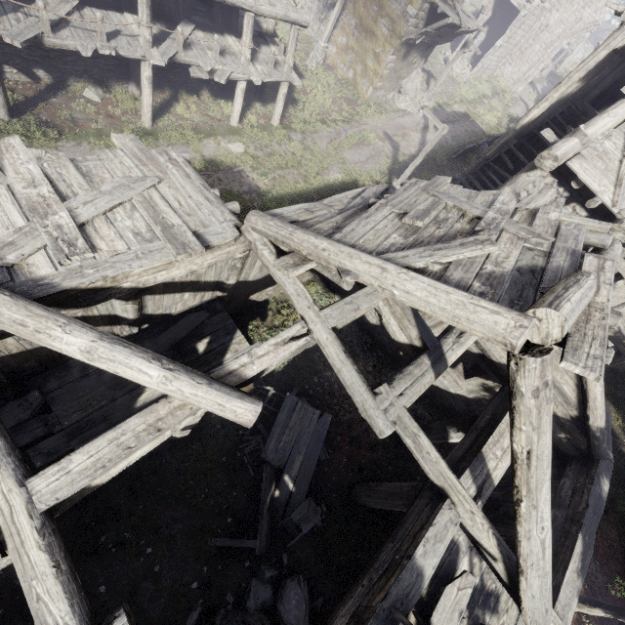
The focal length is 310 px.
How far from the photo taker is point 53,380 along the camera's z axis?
6.38m

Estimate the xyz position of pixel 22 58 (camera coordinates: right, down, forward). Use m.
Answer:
(-10.71, -9.41, 11.55)

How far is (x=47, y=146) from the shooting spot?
10938 mm

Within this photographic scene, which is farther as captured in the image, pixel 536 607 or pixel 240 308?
pixel 240 308

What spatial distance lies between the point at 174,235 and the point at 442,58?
131 feet

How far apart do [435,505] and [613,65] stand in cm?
1921

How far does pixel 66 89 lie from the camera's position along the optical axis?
12.8m

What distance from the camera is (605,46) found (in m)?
10.5

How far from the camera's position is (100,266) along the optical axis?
4820 millimetres

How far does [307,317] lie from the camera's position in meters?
5.96

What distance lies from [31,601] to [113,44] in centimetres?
1508

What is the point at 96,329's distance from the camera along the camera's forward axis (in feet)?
13.6

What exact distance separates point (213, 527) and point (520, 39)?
160 ft

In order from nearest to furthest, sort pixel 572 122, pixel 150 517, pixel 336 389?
1. pixel 150 517
2. pixel 336 389
3. pixel 572 122

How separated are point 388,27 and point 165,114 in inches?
622

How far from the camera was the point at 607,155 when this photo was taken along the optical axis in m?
8.31

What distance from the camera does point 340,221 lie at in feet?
21.3

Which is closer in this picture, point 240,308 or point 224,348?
point 224,348

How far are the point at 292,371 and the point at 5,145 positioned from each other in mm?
8291

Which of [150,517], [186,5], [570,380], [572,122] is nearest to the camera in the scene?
[150,517]

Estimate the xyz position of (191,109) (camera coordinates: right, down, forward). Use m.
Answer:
(-5.89, -9.90, 15.27)

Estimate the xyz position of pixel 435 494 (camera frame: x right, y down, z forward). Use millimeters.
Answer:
(2281, 3390, 5816)

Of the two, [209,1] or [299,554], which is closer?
[299,554]
